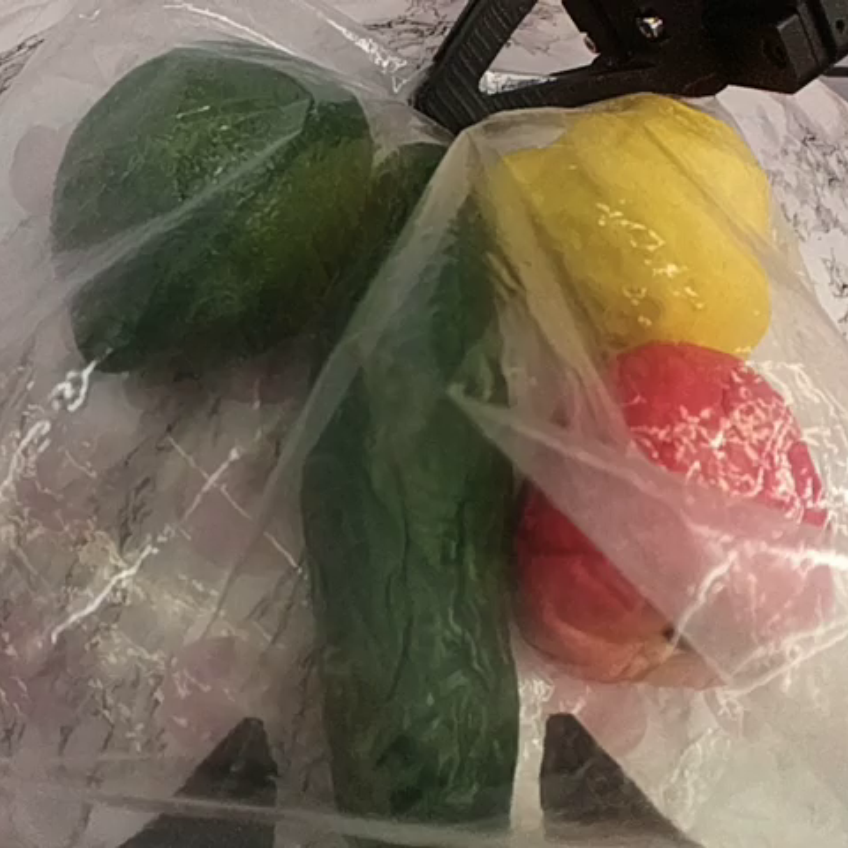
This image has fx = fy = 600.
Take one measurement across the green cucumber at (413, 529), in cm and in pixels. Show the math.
Physical size ≈ 3.7 cm
Edge pixels: (306, 537), (514, 523)
Size in pixels = √((514 - 306)² + (537 - 523)²) = 208 px
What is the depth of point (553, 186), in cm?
12.2
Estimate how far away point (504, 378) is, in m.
0.104
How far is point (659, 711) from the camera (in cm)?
12.3
